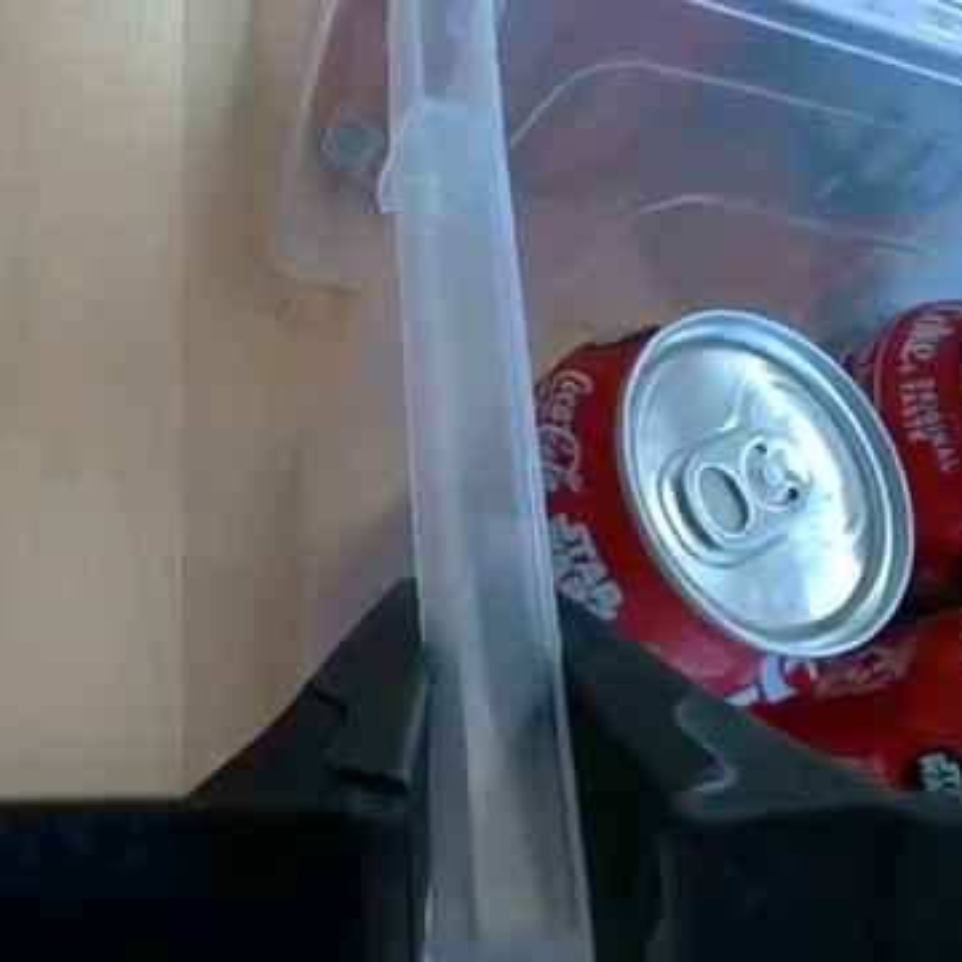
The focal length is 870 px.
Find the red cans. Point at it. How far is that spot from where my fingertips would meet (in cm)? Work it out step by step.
Where the fingertips would meet: pixel (467, 631), depth ≈ 10.9 cm
Red cans: pixel (762, 522), depth ≈ 12.8 cm
Forward = object depth - fingertip depth = 12.8 - 10.9 = 1.9 cm
Right of the fingertips ≈ 4.6 cm
Down from the fingertips ≈ -1.3 cm
Total distance = √(forward² + right² + down²) = √(1.9² + 4.6² + (-1.3)²) = 5.1 cm
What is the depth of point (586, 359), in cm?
13.9
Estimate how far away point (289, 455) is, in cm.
24.1
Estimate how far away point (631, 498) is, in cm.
12.2
